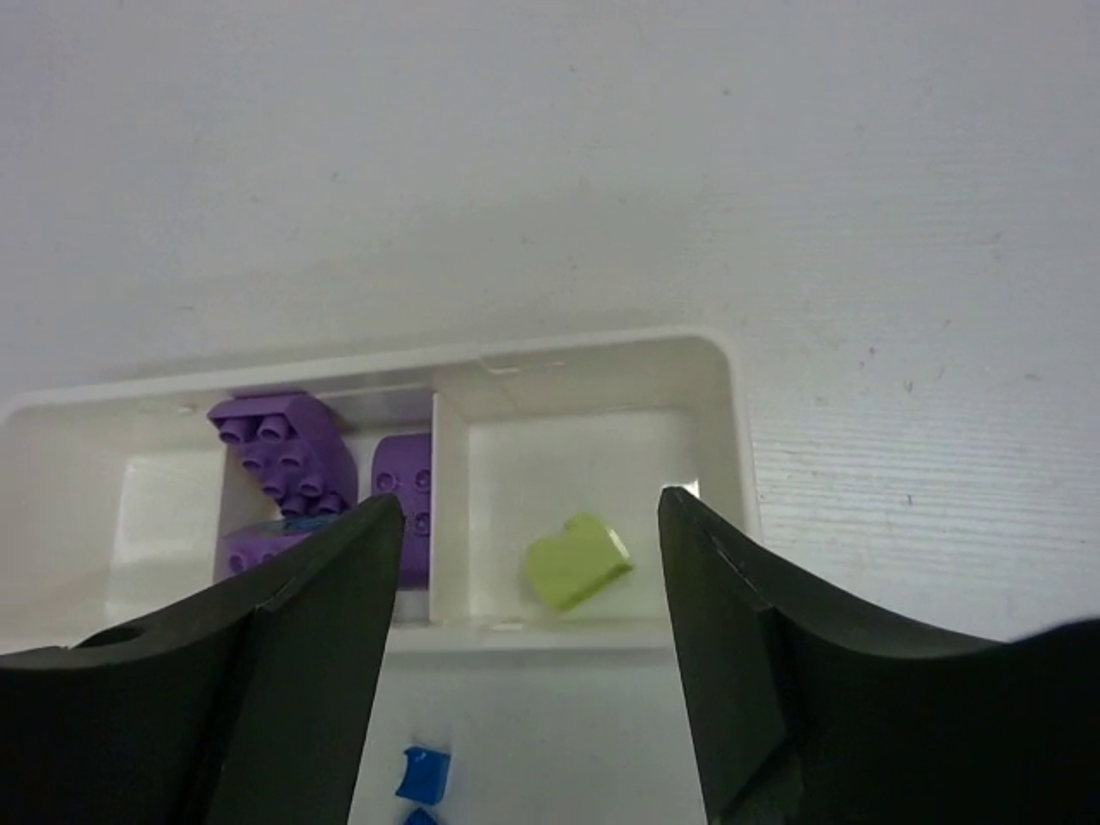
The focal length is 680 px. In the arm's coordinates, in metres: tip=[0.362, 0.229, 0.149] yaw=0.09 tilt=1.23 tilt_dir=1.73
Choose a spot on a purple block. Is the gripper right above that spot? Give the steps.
Purple block: at (284, 439)
Spot straight below the gripper: (596, 564)
Error right in the image ≈ -0.106 m
Error up in the image ≈ 0.043 m
Image right, in the arm's axes = (cos(yaw), sin(yaw)) = (cos(0.09), sin(0.09)) = (0.996, 0.090)
Image up, in the arm's axes = (-sin(yaw), cos(yaw)) = (-0.090, 0.996)
Move = error right × image right + error up × image up = -0.106 × (0.996, 0.090) + 0.043 × (-0.090, 0.996) = (-0.109, 0.033) m
Goal = tip + move = (0.362, 0.229) + (-0.109, 0.033) = (0.253, 0.262) m
Length of the move = √((-0.109)² + 0.033²) = 0.114 m
Lined up (within 0.02 m)? 0.114 ≥ 0.02, so no
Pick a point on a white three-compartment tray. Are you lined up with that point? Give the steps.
White three-compartment tray: at (559, 428)
Spot straight below the gripper: (596, 564)
Error right in the image ≈ -0.016 m
Error up in the image ≈ 0.057 m
Image right, in the arm's axes = (cos(yaw), sin(yaw)) = (cos(0.09), sin(0.09)) = (0.996, 0.090)
Image up, in the arm's axes = (-sin(yaw), cos(yaw)) = (-0.090, 0.996)
Move = error right × image right + error up × image up = -0.016 × (0.996, 0.090) + 0.057 × (-0.090, 0.996) = (-0.021, 0.055) m
Goal = tip + move = (0.362, 0.229) + (-0.021, 0.055) = (0.341, 0.284) m
Length of the move = √((-0.021)² + 0.055²) = 0.059 m
Lined up (within 0.02 m)? 0.059 ≥ 0.02, so no
